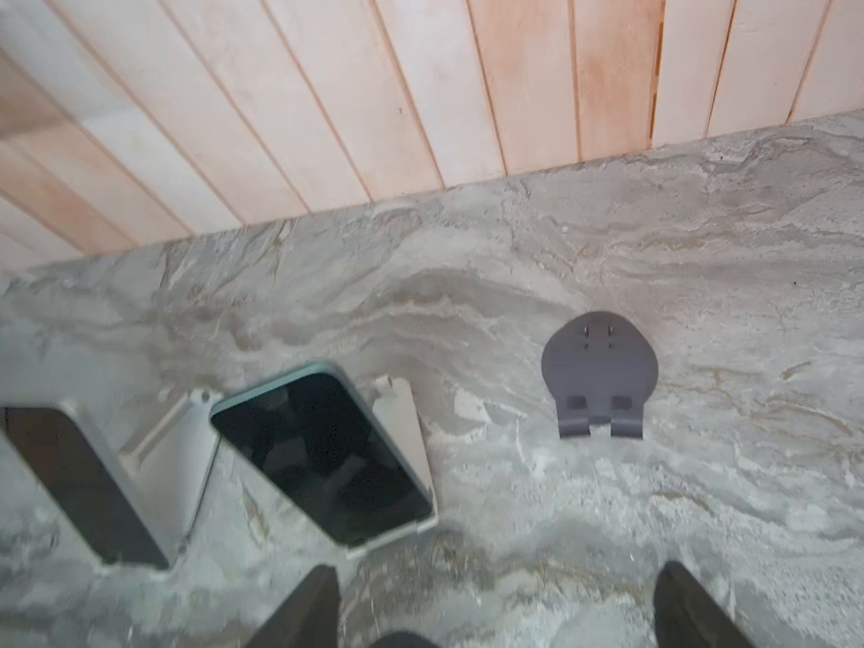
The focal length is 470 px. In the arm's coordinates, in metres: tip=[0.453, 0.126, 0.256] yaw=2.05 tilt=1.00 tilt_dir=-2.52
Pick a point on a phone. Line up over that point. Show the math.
Phone: at (300, 426)
Going straight down, the gripper lands at: (574, 598)
Gap right in the image ≈ -0.129 m
Gap up in the image ≈ 0.076 m
Image right, in the arm's axes = (cos(yaw), sin(yaw)) = (cos(2.05), sin(2.05)) = (-0.461, 0.887)
Image up, in the arm's axes = (-sin(yaw), cos(yaw)) = (-0.887, -0.461)
Move = gap right × image right + gap up × image up = -0.129 × (-0.461, 0.887) + 0.076 × (-0.887, -0.461) = (-0.008, -0.149) m
Goal = tip + move = (0.453, 0.126) + (-0.008, -0.149) = (0.445, -0.023) m
Distance to move = √((-0.008)² + (-0.149)²) = 0.149 m
Lined up to begin with (within 0.02 m)? 0.149 ≥ 0.02, so no
